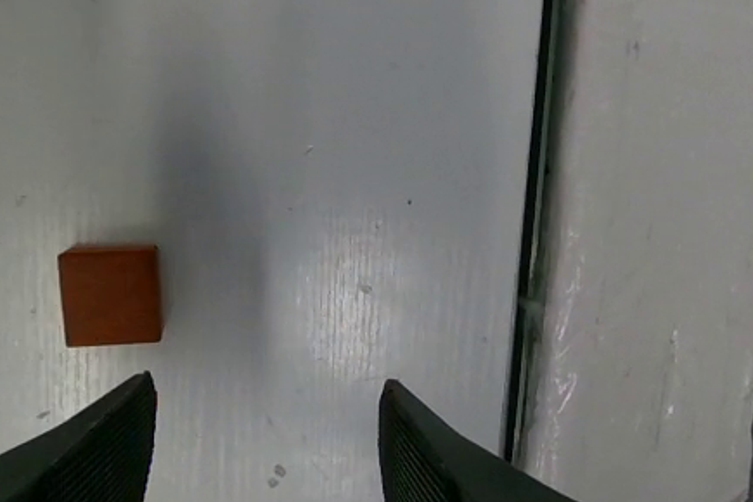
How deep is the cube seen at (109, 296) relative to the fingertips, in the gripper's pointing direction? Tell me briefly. To be level with the cube seen at (109, 296), the gripper must still advance 0.055 m.
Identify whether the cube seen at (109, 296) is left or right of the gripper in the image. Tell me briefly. With respect to the fingers, the cube seen at (109, 296) is located on the left.
